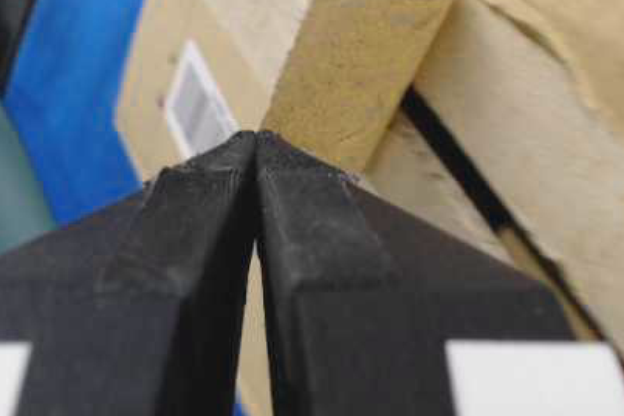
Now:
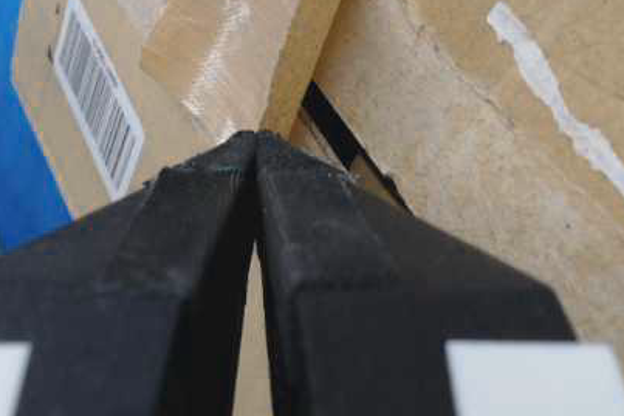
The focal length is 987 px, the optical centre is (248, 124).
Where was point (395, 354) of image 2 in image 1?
on the gripper
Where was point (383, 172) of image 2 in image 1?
[546, 256]
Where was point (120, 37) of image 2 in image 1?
[244, 92]
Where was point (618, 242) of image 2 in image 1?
out of view
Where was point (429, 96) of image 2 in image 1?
[605, 182]
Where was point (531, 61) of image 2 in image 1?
out of view
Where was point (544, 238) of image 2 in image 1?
out of view
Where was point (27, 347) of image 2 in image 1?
on the gripper
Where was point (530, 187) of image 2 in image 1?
out of view
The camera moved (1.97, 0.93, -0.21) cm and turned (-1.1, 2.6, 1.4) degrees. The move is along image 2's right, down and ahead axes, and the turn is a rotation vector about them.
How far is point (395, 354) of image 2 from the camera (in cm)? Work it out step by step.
Same point in image 1: it moves with the camera, so can't triangulate
Depth by eye ≈ 6.9 cm
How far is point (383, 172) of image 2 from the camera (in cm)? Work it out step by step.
Same point in image 1: (546, 256)
Lens distortion: small
With the camera's turn undone = (546, 256) rotated by (1.1, -2.6, -1.4) degrees = (500, 229)
Disparity in x = 500 − 383 = 117 px
Pixels from centre = 500 − 248 = 252 px
Depth = (focal length × move right − pixels from centre × move ahead) ÷ disparity = (987 × 1.97 − 252 × (-0.21)) ÷ 117 = (1944.39 − (-52.92)) ÷ 117 = 1997.31 ÷ 117 = 17.1 cm
